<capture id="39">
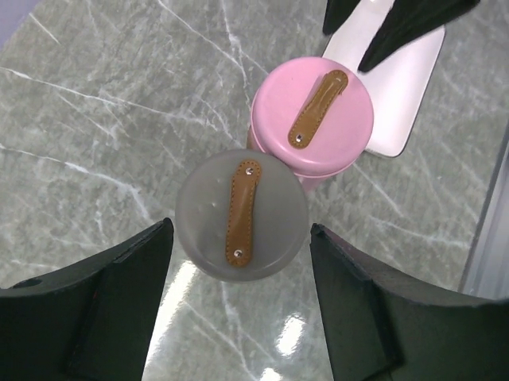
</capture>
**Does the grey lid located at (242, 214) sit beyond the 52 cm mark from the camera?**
no

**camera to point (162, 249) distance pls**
Roughly 13.5 cm from the viewpoint.

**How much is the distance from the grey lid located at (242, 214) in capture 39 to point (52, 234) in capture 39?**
The distance is about 28.3 cm.

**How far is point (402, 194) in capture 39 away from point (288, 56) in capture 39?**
Roughly 26.2 cm.

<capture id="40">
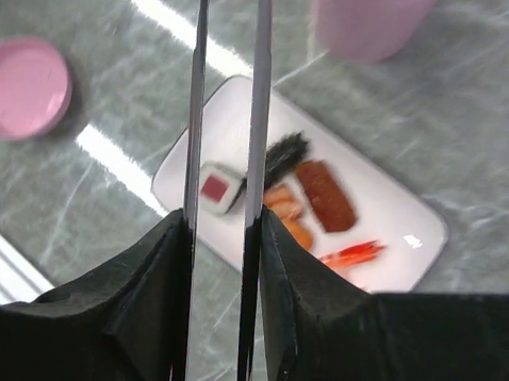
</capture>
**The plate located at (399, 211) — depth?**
It's roughly 38.8 cm from the lens.

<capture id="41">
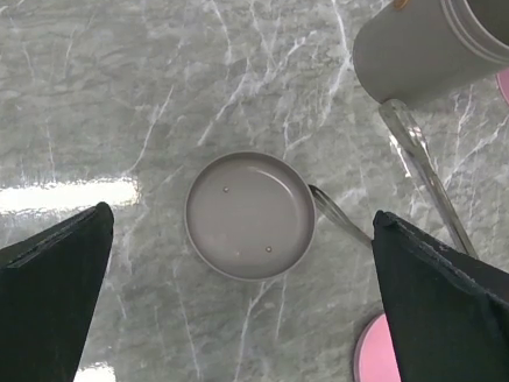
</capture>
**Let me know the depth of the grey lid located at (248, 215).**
The camera is 40.8 cm from the grey lid located at (248, 215).

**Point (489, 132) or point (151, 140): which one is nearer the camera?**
Pretty sure it's point (151, 140).

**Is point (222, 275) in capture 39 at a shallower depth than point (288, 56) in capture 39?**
yes

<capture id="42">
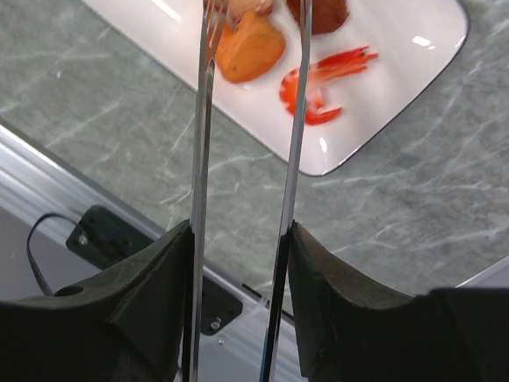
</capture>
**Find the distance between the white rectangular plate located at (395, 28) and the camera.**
I'd say 23.1 cm.

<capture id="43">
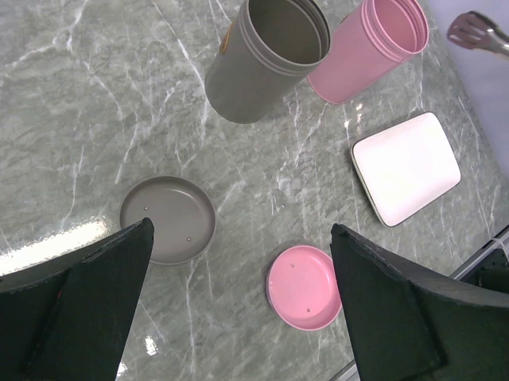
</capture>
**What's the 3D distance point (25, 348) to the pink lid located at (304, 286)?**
About 40.5 cm.

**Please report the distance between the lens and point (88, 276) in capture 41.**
Somewhere near 13.4 cm.

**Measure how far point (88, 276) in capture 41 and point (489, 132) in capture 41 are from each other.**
It's about 48.7 cm.

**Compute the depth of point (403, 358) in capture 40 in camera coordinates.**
3.2 cm from the camera.

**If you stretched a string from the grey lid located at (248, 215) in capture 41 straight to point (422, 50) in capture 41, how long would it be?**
I get 20.2 cm.

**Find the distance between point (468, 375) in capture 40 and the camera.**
Looks like 3.1 cm.

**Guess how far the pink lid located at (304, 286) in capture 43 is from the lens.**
I'd say 44.2 cm.

